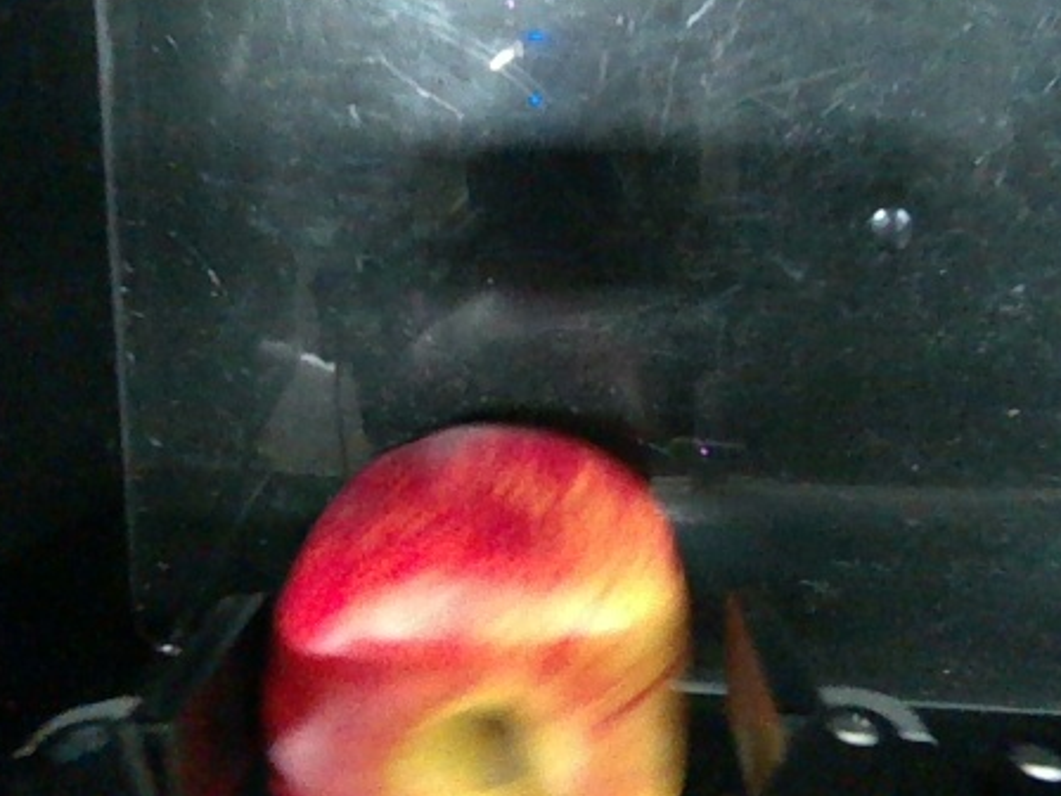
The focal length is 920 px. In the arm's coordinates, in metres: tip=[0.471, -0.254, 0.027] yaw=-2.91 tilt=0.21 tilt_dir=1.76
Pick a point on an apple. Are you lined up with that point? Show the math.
Apple: pixel (474, 636)
Going straight down, the gripper lands at: (501, 625)
Error right in the picture ≈ -0.002 m
Error up in the picture ≈ 0.018 m
Picture right, in the arm's axes = (cos(yaw), sin(yaw)) = (cos(-2.91), sin(-2.91)) = (-0.973, -0.230)
Picture up, in the arm's axes = (-sin(yaw), cos(yaw)) = (0.230, -0.973)
Move = error right × picture right + error up × picture up = -0.002 × (-0.973, -0.230) + 0.018 × (0.230, -0.973) = (0.006, -0.017) m
New position = tip + move = (0.471, -0.254) + (0.006, -0.017) = (0.477, -0.271) m
Length of the move = √(0.006² + (-0.017)²) = 0.018 m
Lined up (within 0.02 m)? 0.018 < 0.02, so yes
